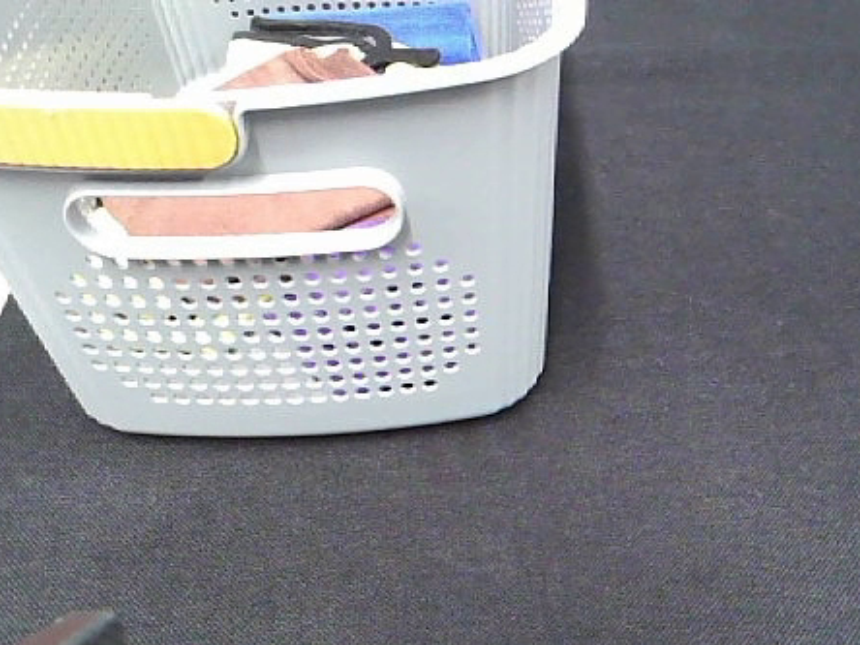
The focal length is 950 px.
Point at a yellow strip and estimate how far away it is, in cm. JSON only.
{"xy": [173, 136], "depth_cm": 29.5}
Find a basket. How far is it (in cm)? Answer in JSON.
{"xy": [47, 107], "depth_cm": 29.0}
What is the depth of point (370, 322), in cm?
37.9
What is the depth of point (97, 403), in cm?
42.6
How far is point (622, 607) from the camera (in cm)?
38.3
